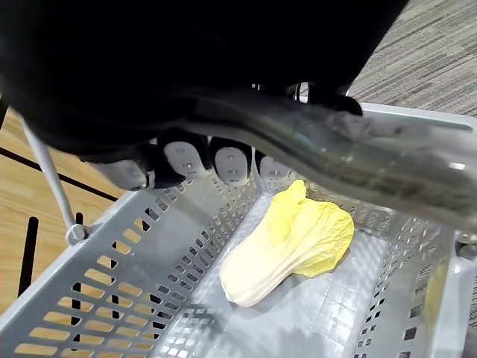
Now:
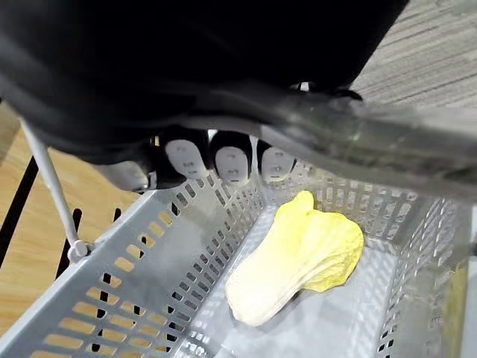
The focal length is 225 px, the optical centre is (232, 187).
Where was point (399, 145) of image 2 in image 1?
on the gripper
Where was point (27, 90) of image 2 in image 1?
on the gripper
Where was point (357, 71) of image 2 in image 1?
on the gripper
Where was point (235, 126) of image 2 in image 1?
on the gripper
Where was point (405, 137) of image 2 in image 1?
on the gripper
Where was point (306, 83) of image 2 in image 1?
on the gripper
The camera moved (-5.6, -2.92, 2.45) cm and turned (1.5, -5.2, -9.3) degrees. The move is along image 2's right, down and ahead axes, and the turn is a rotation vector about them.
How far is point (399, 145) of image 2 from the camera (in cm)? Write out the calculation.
Same point in image 1: it moves with the camera, so can't triangulate
Estimated depth ~ 5.1 cm
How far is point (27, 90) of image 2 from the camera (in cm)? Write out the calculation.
Same point in image 1: it moves with the camera, so can't triangulate
Estimated depth ~ 5.3 cm
